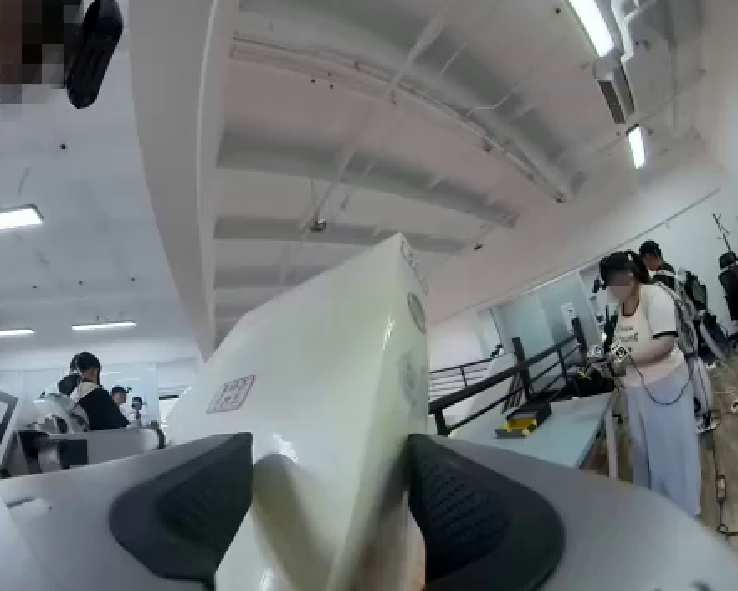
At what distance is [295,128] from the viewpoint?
2.184 meters

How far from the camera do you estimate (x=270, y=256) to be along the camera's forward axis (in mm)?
4245

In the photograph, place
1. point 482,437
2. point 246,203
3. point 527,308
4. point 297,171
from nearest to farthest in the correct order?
1. point 482,437
2. point 297,171
3. point 246,203
4. point 527,308

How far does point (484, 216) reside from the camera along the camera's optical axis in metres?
4.595

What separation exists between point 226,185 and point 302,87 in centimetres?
142.6

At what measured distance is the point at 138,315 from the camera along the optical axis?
4062mm

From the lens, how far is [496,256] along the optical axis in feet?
18.795

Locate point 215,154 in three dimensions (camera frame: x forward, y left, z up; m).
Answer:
(2.026, 1.454, 1.417)

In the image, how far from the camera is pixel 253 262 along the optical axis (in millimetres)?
4226

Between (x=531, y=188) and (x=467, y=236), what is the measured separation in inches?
72.64

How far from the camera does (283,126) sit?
83.57 inches

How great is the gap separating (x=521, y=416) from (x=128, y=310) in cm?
644.6

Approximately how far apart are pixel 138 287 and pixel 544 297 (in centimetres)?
898.9

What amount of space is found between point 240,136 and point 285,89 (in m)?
0.640

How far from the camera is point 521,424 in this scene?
1326mm

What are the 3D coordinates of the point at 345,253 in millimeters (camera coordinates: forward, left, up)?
(4962, 451, 830)

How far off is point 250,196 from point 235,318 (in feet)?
12.258

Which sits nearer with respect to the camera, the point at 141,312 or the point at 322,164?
the point at 322,164

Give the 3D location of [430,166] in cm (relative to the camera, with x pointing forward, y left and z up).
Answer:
(326.6, -87.0, 173.5)

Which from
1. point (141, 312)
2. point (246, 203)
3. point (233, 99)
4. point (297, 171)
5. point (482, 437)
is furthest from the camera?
point (141, 312)

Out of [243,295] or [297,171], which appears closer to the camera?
[297,171]

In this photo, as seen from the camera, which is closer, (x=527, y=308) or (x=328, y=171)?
(x=328, y=171)

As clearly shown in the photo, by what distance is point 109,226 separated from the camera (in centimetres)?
223.2
